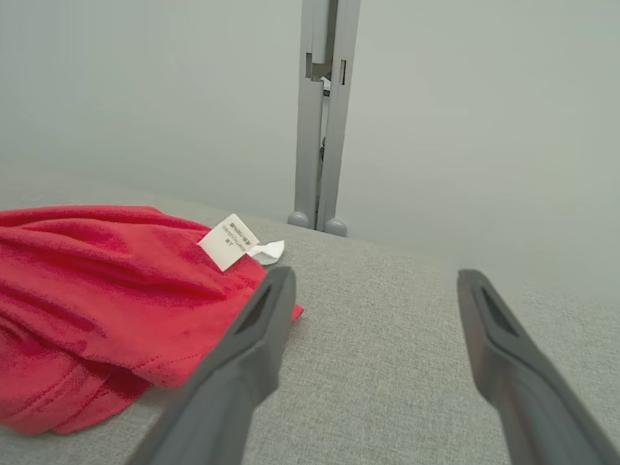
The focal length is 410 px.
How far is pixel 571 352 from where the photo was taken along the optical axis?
287 millimetres

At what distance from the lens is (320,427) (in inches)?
8.73

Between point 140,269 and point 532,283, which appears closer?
point 140,269

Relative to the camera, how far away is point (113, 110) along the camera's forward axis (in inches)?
30.41

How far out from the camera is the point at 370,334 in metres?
0.287

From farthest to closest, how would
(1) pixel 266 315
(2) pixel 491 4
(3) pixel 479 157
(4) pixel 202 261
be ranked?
(3) pixel 479 157, (2) pixel 491 4, (4) pixel 202 261, (1) pixel 266 315

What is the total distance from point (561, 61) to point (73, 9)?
0.748 meters

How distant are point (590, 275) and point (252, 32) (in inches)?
26.02

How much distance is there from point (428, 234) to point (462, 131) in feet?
0.592

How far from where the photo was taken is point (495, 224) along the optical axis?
25.60 inches

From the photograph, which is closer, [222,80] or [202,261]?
[202,261]

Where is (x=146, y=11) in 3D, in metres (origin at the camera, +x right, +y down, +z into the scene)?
(-0.249, -0.340, 0.674)

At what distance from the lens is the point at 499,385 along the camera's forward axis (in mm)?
77

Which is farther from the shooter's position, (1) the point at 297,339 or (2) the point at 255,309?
(1) the point at 297,339

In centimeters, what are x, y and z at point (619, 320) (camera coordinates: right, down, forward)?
(27.8, 7.9, 33.8)

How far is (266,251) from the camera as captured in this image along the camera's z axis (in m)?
0.360

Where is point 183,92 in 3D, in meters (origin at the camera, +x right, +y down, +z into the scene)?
(-0.204, -0.229, 0.715)

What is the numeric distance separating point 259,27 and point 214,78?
11.0 centimetres

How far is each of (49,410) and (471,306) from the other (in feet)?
0.676

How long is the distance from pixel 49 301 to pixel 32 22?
0.734 meters

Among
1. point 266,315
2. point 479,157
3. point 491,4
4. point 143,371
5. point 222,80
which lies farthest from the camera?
point 222,80

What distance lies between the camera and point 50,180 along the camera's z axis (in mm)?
489

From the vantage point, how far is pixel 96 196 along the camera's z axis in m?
0.456
